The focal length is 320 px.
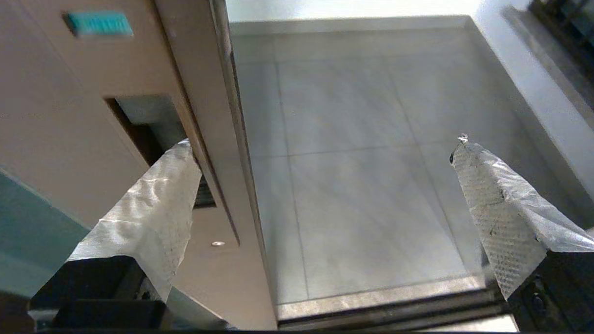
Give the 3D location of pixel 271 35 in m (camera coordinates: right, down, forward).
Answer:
(-0.142, -0.731, 1.778)

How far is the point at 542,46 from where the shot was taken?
4.615 feet

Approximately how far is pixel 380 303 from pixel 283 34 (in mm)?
1452

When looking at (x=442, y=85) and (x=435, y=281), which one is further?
(x=442, y=85)

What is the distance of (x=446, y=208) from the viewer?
4.255ft

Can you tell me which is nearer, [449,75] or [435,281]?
[435,281]

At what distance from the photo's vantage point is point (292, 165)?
1.371m

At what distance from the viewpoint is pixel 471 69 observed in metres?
1.713

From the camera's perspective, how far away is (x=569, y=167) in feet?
4.411

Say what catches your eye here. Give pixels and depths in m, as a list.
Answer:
- floor track (379,305): 1.088 m
- tiled floor (360,183): 1.340 m

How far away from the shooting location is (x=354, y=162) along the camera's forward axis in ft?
4.569

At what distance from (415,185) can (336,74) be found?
0.707m

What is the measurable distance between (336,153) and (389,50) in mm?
770

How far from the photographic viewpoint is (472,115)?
155.1 cm

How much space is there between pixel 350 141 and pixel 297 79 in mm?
444

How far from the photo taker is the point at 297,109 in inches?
60.11

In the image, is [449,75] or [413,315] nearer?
[413,315]

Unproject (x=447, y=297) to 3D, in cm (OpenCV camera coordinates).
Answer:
(53.8, 46.5, 111.4)
